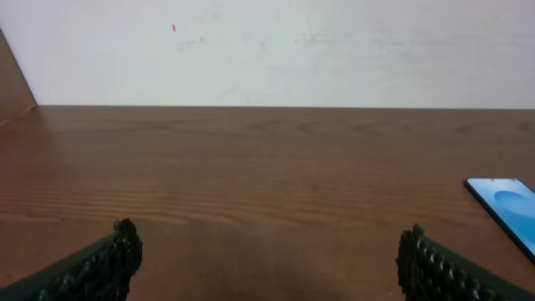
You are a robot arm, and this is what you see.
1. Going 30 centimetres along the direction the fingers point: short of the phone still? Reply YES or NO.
NO
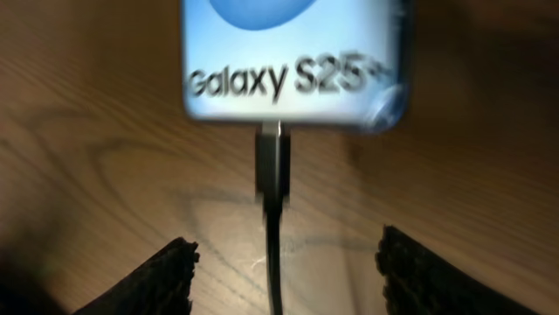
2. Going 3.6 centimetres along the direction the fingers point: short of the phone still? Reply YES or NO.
NO
